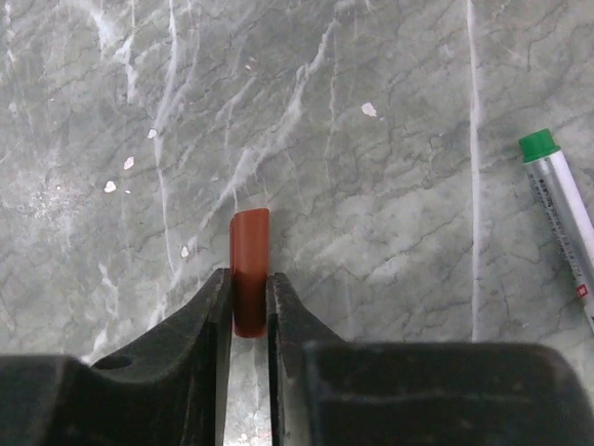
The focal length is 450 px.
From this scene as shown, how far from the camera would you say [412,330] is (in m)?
0.153

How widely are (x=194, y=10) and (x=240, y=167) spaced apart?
5.6 centimetres

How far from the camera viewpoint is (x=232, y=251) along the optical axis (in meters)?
0.147

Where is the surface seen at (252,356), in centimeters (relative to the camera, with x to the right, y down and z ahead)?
(-1.6, 4.7, 15.5)

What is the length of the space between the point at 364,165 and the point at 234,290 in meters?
0.060

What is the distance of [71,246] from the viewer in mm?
156

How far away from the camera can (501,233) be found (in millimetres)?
150

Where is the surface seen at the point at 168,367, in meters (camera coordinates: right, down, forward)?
(-0.022, 0.024, 0.073)

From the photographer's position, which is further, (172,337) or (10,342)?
(10,342)

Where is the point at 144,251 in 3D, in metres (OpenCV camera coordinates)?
(-0.054, 0.010, 0.155)

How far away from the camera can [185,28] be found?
0.151 m

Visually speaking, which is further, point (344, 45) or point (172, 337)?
point (344, 45)

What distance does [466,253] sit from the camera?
15.1cm

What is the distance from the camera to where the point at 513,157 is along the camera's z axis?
149 millimetres

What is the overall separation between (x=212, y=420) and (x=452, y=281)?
0.306 ft

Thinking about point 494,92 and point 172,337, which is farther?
point 494,92

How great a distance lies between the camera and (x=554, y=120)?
148 millimetres

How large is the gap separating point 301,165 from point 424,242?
0.048 meters

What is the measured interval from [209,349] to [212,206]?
68mm

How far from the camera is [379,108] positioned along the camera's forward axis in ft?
0.491

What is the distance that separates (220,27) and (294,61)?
28 millimetres
